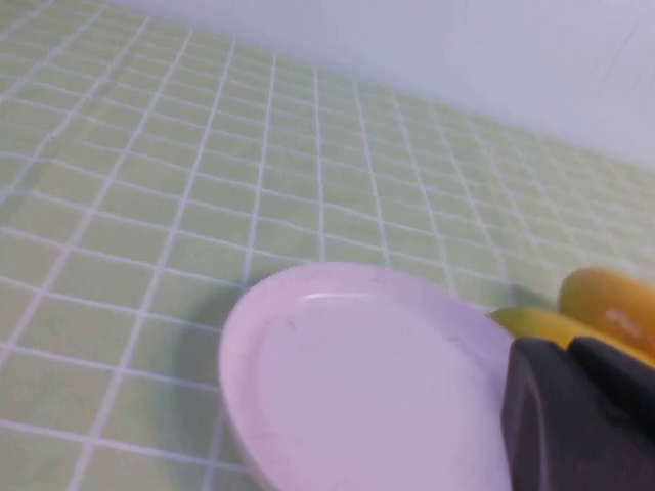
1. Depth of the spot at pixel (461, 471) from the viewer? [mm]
294
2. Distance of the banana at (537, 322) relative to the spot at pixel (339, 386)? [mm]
133
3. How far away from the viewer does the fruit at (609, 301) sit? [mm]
388
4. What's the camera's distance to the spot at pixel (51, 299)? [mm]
298
